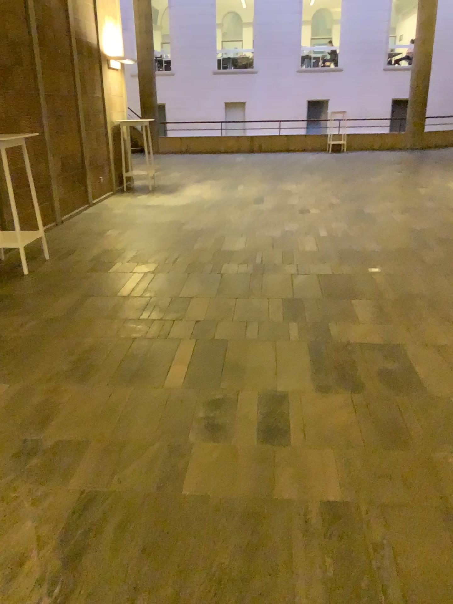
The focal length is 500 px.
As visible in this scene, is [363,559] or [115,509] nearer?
[363,559]

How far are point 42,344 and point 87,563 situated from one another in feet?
5.86

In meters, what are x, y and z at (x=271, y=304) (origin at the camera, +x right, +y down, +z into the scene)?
(0.34, 0.07, 3.72)

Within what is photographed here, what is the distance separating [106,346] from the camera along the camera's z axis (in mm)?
3121

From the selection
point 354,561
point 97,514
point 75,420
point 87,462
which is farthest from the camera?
point 75,420

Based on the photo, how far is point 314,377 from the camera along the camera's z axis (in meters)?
2.74

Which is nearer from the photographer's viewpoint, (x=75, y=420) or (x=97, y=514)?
(x=97, y=514)

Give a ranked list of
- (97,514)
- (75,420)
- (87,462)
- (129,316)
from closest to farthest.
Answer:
(97,514), (87,462), (75,420), (129,316)

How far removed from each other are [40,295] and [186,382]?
1.86 metres

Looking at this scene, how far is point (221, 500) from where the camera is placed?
189 centimetres

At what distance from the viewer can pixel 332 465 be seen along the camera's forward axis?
2.07m

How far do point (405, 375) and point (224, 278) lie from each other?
193 centimetres

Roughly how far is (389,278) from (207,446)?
262 centimetres

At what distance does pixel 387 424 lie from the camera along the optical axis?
91.7 inches

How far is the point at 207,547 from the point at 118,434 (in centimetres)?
78

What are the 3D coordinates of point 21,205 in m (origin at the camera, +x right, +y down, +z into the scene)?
(-1.85, -0.82, 4.55)

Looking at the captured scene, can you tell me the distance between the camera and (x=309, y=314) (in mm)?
3549

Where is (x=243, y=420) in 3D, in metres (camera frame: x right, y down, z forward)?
(0.08, 0.59, 2.38)

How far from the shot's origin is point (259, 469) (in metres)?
2.05

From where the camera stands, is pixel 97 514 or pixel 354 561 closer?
pixel 354 561

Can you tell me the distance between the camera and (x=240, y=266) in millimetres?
4590

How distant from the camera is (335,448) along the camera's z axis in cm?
218

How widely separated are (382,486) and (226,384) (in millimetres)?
988
